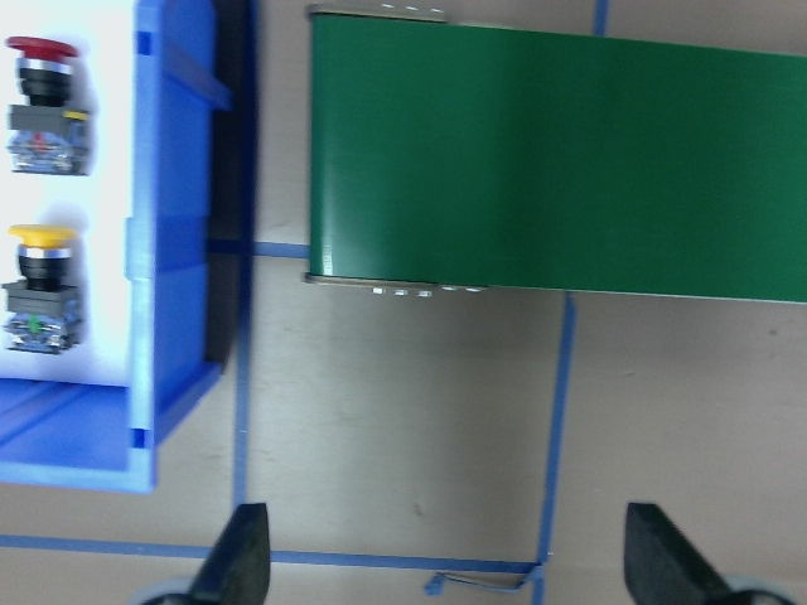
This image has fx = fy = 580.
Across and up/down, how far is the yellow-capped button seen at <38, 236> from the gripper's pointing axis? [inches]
9.7 in to the left, 3.1 in up.
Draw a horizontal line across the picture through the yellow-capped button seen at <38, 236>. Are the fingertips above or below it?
Below.
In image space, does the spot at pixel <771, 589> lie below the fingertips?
Yes.
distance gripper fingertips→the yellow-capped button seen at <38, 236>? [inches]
13.3 in.
